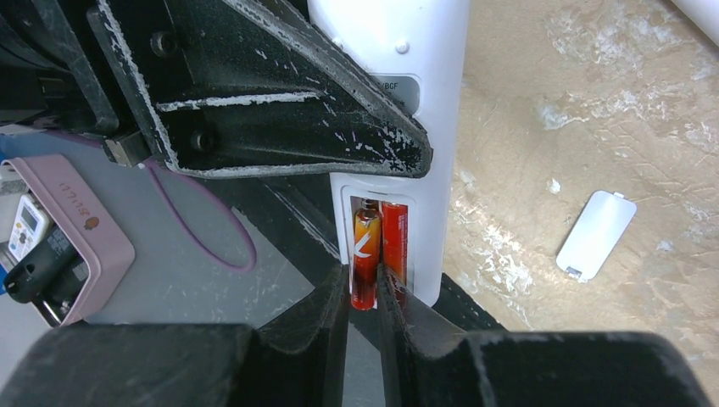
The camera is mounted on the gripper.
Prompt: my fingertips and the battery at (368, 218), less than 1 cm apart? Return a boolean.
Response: False

